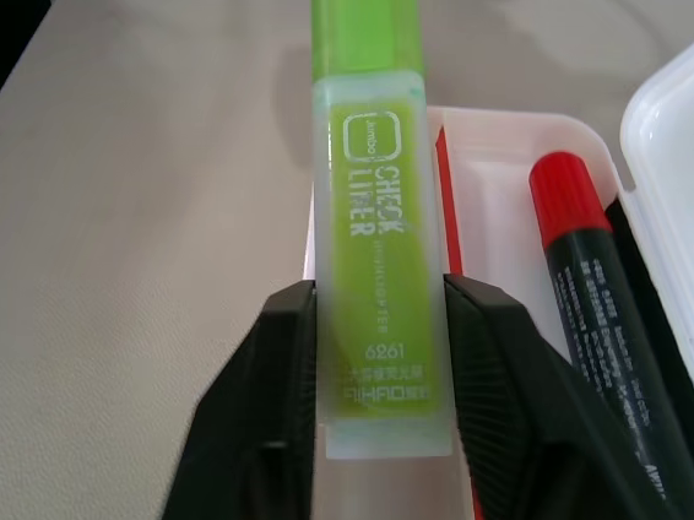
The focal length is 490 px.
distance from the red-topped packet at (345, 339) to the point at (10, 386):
Not found.
green highlighter (x, y):
(377, 199)
3D dist the point at (142, 214) to the point at (74, 168):
33mm.
dist the point at (352, 519) to the point at (136, 472):
52mm.
